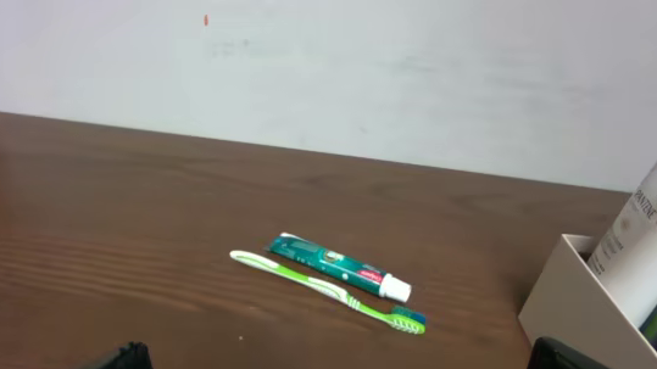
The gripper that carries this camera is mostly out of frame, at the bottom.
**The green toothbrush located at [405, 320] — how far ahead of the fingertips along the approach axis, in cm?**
18.4

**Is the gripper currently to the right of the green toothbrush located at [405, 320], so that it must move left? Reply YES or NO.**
NO.

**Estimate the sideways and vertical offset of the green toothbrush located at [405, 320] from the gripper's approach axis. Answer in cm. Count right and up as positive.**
[6.1, -14.4]

